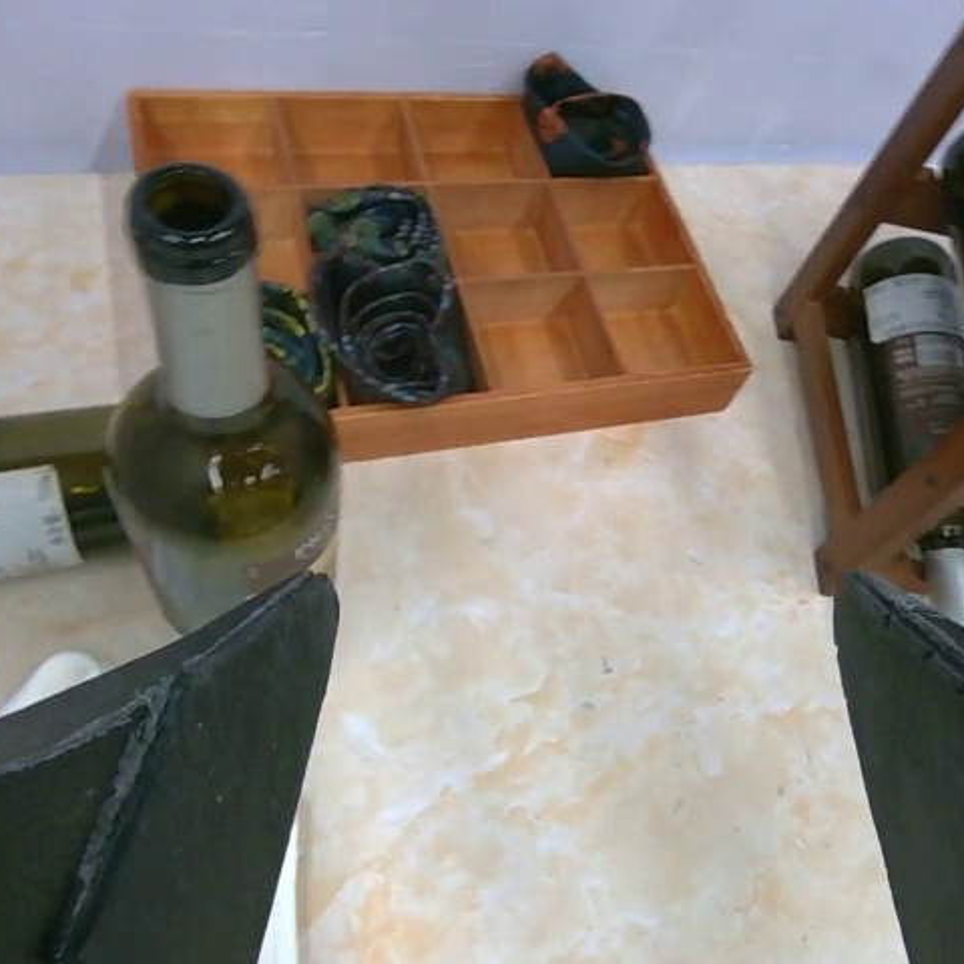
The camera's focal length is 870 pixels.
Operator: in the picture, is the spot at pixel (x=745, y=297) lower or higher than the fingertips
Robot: higher
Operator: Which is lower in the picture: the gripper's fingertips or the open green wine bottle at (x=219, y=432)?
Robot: the gripper's fingertips
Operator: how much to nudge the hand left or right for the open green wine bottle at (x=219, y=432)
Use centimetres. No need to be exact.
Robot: 11 centimetres to the left
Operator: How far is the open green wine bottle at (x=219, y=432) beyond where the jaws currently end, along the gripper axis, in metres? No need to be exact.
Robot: 0.09 metres
